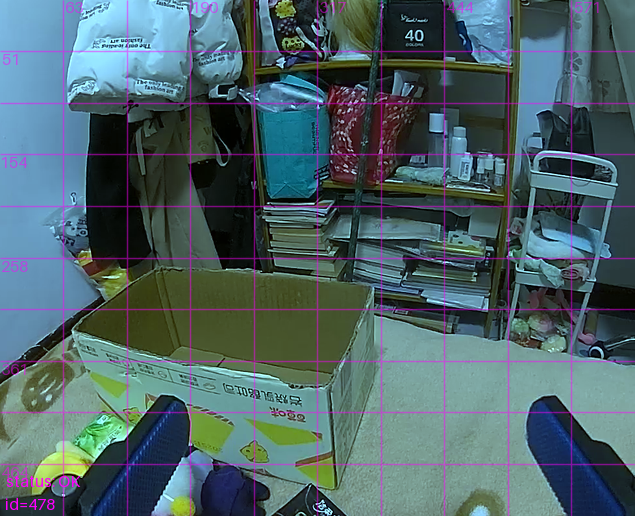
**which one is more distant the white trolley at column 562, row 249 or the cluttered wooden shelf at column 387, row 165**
The cluttered wooden shelf

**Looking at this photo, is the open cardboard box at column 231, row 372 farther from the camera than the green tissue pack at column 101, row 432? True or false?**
False

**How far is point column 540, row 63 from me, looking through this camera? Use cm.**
Roughly 95 centimetres

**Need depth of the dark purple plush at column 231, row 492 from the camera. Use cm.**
Roughly 26 centimetres

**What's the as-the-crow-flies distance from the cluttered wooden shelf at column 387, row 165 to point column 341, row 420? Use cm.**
Roughly 85 centimetres

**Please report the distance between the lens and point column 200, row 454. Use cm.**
Roughly 29 centimetres

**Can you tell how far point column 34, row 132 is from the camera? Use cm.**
Roughly 97 centimetres

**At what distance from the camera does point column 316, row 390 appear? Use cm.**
Roughly 24 centimetres

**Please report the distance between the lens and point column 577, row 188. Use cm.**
Roughly 69 centimetres

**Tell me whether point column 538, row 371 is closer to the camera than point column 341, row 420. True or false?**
False

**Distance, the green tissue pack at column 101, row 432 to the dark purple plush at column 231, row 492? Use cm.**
Roughly 14 centimetres

